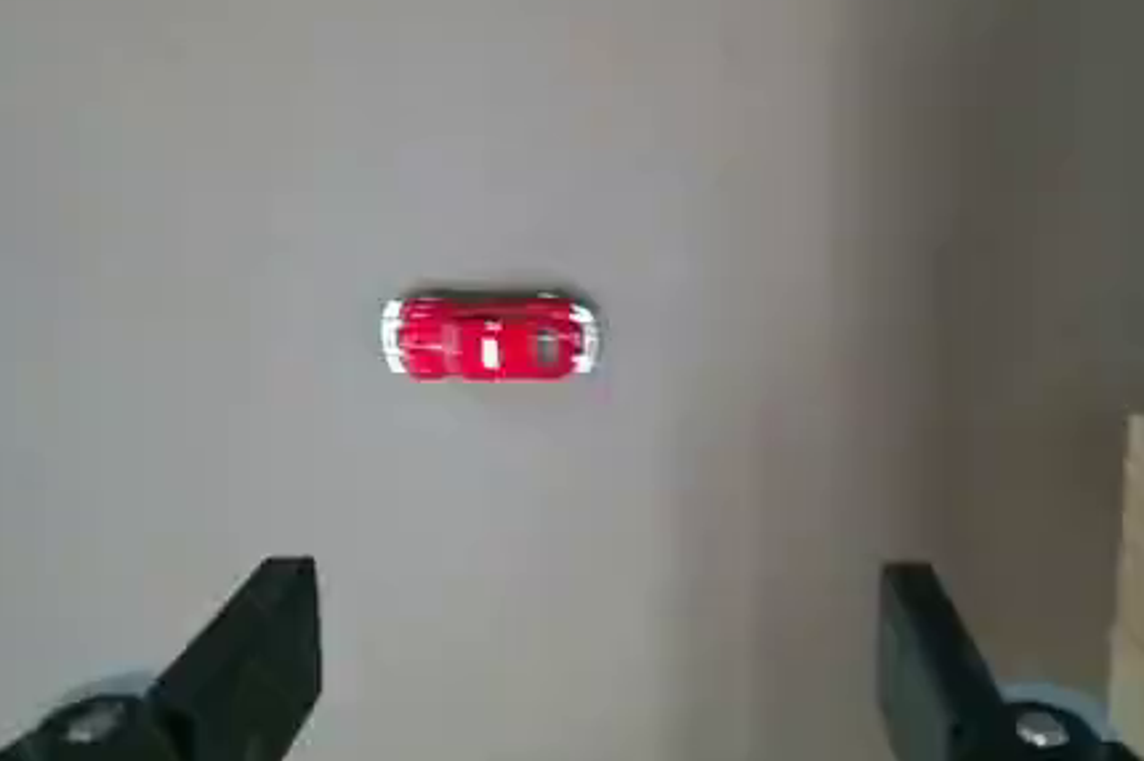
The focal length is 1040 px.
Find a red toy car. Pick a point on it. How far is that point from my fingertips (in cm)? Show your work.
Where the fingertips would meet: at (604, 584), depth ≈ 15.6 cm
Red toy car: at (469, 339), depth ≈ 56.7 cm
Forward = object depth − fingertip depth = 56.7 − 15.6 = 41.1 cm
Right of the fingertips ≈ -9.6 cm
Down from the fingertips ≈ -0.1 cm
Total distance = √(forward² + right² + down²) = √(41.1² + (-9.6)² + (-0.1)²) = 42.2 cm
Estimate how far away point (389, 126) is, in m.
0.578
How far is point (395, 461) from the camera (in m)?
0.614
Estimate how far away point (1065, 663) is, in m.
0.617
